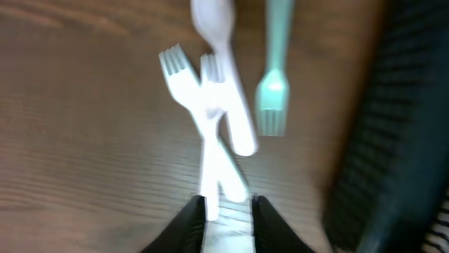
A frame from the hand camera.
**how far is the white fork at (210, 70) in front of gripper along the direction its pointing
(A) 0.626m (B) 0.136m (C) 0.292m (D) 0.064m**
B

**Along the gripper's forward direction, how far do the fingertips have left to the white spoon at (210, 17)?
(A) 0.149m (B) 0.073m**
A

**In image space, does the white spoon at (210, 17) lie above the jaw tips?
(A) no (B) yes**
B

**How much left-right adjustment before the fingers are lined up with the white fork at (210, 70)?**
left: 0.013m

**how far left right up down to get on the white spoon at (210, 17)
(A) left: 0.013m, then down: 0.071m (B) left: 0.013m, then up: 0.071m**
B

